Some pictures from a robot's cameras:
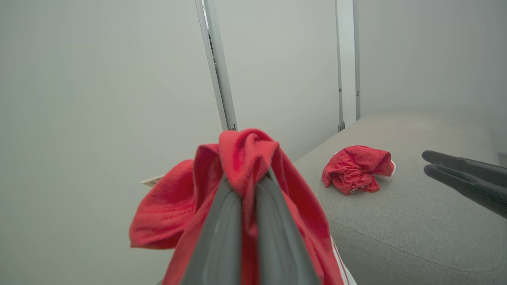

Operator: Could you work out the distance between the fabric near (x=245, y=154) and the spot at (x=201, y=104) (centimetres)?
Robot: 66.2 cm.
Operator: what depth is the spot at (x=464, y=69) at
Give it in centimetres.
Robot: 90.7 cm.
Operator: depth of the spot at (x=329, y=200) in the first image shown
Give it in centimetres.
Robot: 48.5 cm.
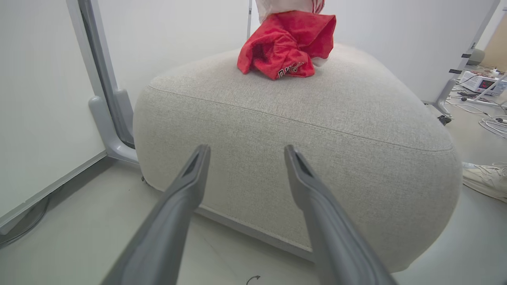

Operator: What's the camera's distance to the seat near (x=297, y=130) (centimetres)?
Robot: 26.3 cm.
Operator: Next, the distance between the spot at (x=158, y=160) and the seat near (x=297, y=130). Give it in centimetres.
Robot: 26.9 cm.
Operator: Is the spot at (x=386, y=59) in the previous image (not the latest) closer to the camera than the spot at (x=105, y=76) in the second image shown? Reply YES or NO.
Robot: NO.
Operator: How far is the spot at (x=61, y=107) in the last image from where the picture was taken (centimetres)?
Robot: 44.0 cm.
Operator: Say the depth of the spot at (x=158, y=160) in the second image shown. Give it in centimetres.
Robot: 37.0 cm.
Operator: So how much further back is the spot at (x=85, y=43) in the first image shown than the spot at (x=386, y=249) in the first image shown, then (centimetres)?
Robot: 9.7 cm.
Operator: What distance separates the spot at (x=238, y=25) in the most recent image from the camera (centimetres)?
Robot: 117.9 cm.
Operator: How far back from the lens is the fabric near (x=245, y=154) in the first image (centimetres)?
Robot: 8.4 cm.
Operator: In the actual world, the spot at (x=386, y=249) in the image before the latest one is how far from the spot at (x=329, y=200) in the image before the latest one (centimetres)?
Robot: 15.1 cm.
